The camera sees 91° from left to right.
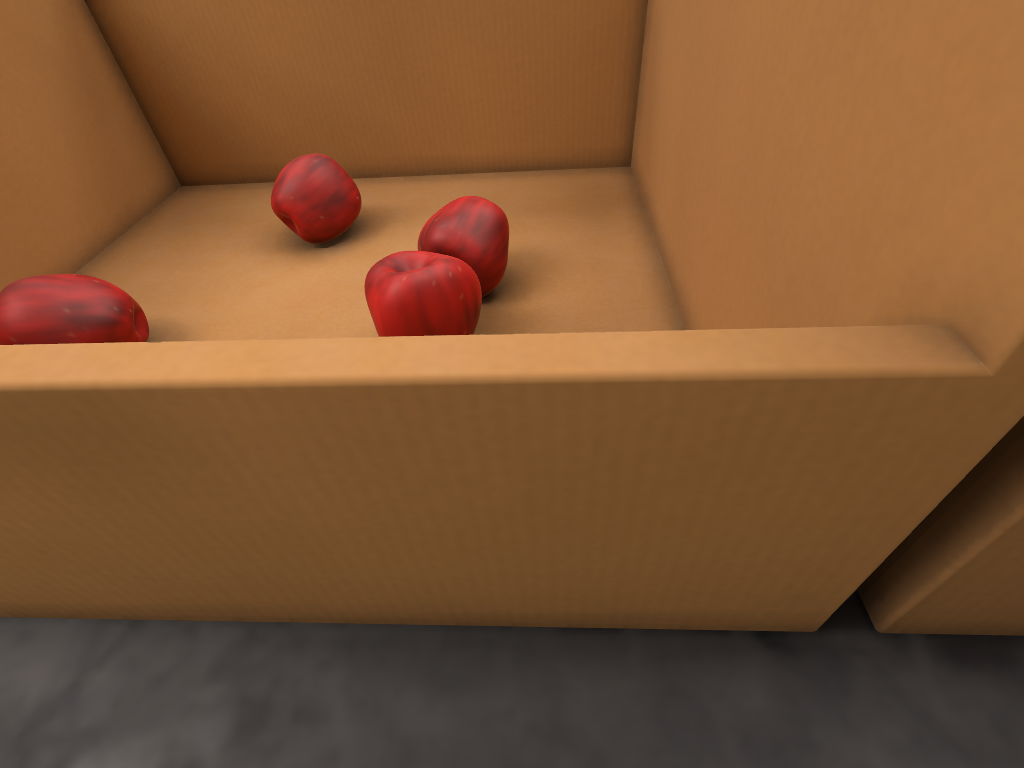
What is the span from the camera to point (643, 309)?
0.621 metres

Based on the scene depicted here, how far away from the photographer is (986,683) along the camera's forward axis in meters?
0.337

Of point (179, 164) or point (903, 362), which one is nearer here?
point (903, 362)

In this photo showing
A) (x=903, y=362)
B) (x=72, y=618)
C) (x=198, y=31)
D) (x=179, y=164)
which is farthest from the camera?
(x=179, y=164)

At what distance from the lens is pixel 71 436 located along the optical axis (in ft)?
0.771

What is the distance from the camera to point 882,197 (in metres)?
0.243

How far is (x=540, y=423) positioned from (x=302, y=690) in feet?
0.964

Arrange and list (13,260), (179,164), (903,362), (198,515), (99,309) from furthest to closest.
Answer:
(179,164), (13,260), (99,309), (198,515), (903,362)

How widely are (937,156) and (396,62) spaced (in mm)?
850

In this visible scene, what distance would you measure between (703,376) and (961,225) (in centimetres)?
11.8

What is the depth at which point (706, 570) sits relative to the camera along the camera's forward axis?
30.3 centimetres

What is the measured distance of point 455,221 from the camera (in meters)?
0.599

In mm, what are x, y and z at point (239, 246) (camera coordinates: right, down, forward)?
(-434, -219, 803)

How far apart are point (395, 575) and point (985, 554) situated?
34.1cm

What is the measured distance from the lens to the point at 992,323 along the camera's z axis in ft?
0.603

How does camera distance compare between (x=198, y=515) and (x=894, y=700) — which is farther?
(x=894, y=700)

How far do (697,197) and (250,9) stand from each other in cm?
76.9

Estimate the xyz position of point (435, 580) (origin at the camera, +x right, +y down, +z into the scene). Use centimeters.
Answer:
(-5.0, 12.8, 32.7)

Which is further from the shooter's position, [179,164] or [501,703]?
[179,164]

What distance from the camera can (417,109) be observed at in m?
0.885

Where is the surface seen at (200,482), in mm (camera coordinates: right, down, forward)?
(-159, 50, 258)

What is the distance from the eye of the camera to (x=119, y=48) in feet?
2.748

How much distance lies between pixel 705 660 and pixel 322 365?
0.331 m
